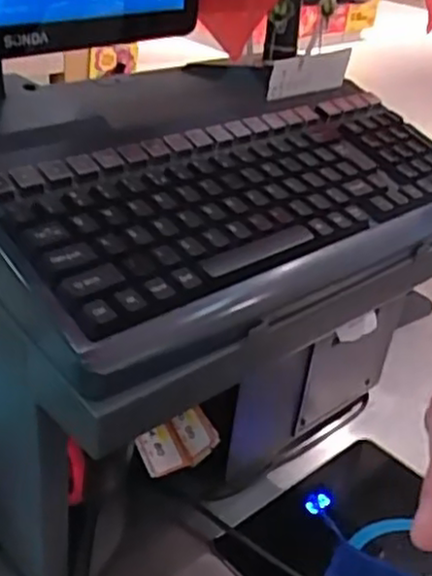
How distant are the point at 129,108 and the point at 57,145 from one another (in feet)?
0.272

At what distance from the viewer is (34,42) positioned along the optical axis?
39.4cm

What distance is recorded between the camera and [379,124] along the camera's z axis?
572 millimetres

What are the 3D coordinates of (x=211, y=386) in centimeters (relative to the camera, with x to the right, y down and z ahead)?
(-0.3, 5.5, 38.8)

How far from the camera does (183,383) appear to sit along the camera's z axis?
366 mm

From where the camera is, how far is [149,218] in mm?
399

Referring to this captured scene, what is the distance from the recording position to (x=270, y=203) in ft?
1.471

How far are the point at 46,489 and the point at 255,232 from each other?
0.715ft

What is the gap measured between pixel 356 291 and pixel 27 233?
0.727 feet

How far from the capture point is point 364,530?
559 mm

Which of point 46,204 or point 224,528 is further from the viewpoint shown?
point 224,528

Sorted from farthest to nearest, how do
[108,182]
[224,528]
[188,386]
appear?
[224,528] > [108,182] > [188,386]

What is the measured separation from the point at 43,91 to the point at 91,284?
0.186 meters

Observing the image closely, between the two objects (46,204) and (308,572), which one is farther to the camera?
(308,572)

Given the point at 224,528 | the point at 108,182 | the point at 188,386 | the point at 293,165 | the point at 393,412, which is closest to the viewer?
the point at 188,386

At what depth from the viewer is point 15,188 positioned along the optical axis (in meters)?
0.378

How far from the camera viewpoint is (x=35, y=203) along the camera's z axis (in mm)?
375

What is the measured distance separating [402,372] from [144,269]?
0.461 m

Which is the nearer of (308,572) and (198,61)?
(308,572)

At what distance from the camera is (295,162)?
1.613 ft

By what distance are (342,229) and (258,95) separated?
15.9cm

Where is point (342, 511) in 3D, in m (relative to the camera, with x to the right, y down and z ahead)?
(0.104, 0.184, 0.574)

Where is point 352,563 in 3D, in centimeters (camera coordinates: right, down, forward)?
(10.3, 20.8, 52.5)
